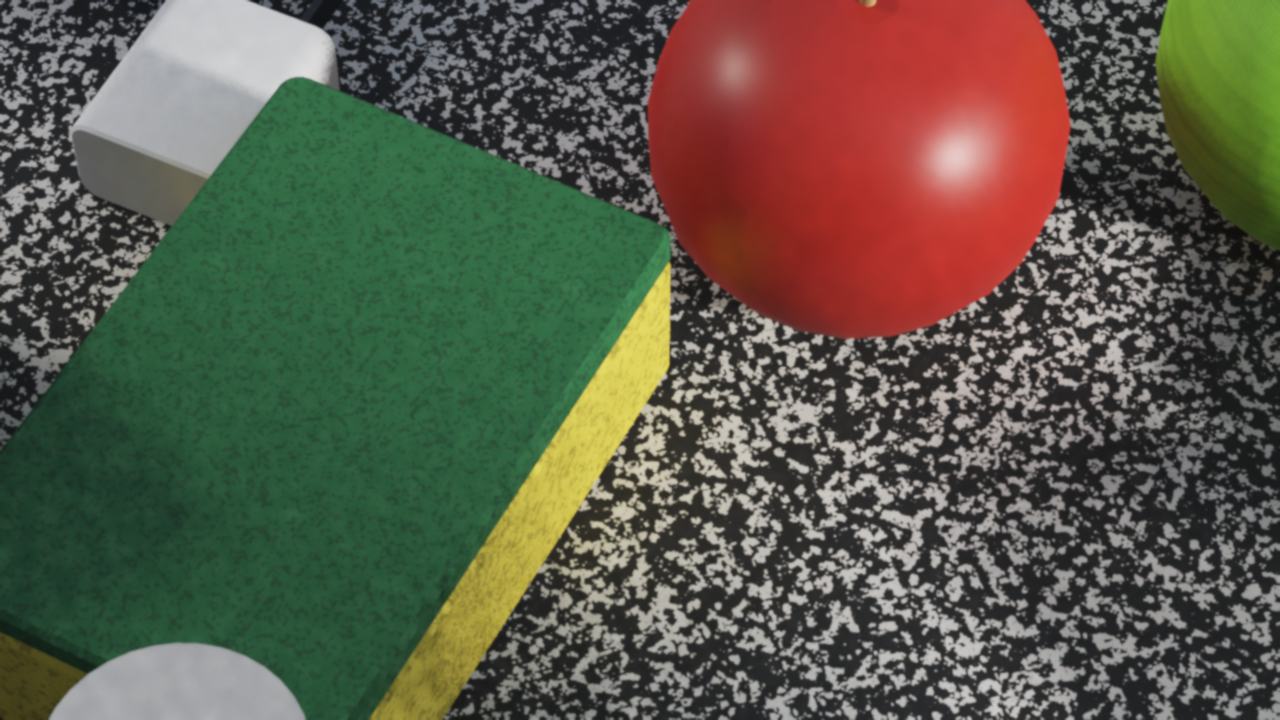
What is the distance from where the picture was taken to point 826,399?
1.860 feet

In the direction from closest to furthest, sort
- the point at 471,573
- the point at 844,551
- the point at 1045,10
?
the point at 471,573
the point at 844,551
the point at 1045,10

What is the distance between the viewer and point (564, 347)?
1.737 ft

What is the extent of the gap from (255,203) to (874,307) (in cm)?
9.6

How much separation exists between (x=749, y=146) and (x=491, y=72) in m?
0.09

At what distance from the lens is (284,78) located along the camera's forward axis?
0.58 m

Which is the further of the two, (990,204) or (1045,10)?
(1045,10)

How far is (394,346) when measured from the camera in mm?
529

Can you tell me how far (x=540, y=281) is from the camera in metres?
0.54

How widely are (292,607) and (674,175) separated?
94 millimetres

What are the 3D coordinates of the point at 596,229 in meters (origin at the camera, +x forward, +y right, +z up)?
(0.542, -0.007, 0.020)

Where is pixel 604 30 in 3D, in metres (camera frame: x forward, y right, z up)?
(0.612, -0.006, 0.057)

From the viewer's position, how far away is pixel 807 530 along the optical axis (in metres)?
0.55

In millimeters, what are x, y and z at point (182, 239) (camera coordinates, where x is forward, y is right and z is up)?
(541, -70, 18)

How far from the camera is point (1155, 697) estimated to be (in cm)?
53.5

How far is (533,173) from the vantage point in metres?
0.55

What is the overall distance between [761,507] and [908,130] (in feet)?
0.22

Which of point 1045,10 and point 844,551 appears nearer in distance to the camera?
point 844,551

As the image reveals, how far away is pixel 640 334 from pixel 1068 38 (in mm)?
111

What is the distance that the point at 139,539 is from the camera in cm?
50.9

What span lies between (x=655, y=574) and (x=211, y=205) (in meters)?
0.09

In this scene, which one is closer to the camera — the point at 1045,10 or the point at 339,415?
the point at 339,415

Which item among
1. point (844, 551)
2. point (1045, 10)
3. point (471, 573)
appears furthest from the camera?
point (1045, 10)
